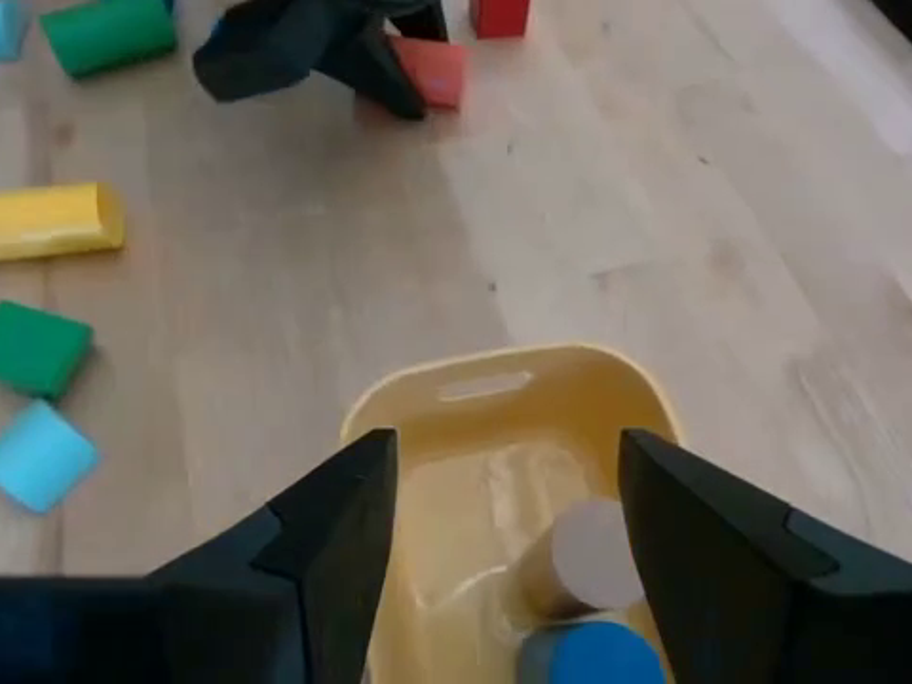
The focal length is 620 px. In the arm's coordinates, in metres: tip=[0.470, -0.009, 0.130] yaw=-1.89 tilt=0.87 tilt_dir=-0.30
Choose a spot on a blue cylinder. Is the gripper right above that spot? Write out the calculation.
Blue cylinder: pixel (591, 652)
Going straight down, the gripper lands at: (489, 569)
Offset right in the image ≈ 0.026 m
Offset up in the image ≈ -0.029 m
Image right, in the arm's axes = (cos(yaw), sin(yaw)) = (cos(-1.89), sin(-1.89)) = (-0.314, -0.949)
Image up, in the arm's axes = (-sin(yaw), cos(yaw)) = (0.949, -0.314)
Move = offset right × image right + offset up × image up = 0.026 × (-0.314, -0.949) + (-0.029) × (0.949, -0.314) = (-0.036, -0.016) m
New position = tip + move = (0.470, -0.009) + (-0.036, -0.016) = (0.434, -0.025) m
Length of the move = √((-0.036)² + (-0.016)²) = 0.039 m
Lined up (within 0.02 m)? 0.039 ≥ 0.02, so no
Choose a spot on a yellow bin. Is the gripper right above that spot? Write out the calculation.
Yellow bin: pixel (512, 417)
Going straight down, the gripper lands at: (489, 569)
Offset right in the image ≈ 0.009 m
Offset up in the image ≈ 0.052 m
Image right, in the arm's axes = (cos(yaw), sin(yaw)) = (cos(-1.89), sin(-1.89)) = (-0.314, -0.949)
Image up, in the arm's axes = (-sin(yaw), cos(yaw)) = (0.949, -0.314)
Move = offset right × image right + offset up × image up = 0.009 × (-0.314, -0.949) + 0.052 × (0.949, -0.314) = (0.047, -0.025) m
New position = tip + move = (0.470, -0.009) + (0.047, -0.025) = (0.517, -0.034) m
Length of the move = √(0.047² + (-0.025)²) = 0.053 m
Lined up (within 0.02 m)? 0.053 ≥ 0.02, so no
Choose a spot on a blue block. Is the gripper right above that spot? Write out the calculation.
Blue block: pixel (38, 458)
Going straight down, the gripper lands at: (489, 569)
Offset right in the image ≈ -0.163 m
Offset up in the image ≈ 0.034 m
Image right, in the arm's axes = (cos(yaw), sin(yaw)) = (cos(-1.89), sin(-1.89)) = (-0.314, -0.949)
Image up, in the arm's axes = (-sin(yaw), cos(yaw)) = (0.949, -0.314)
Move = offset right × image right + offset up × image up = -0.163 × (-0.314, -0.949) + 0.034 × (0.949, -0.314) = (0.083, 0.144) m
New position = tip + move = (0.470, -0.009) + (0.083, 0.144) = (0.553, 0.135) m
Length of the move = √(0.083² + 0.144²) = 0.166 m
Lined up (within 0.02 m)? 0.166 ≥ 0.02, so no
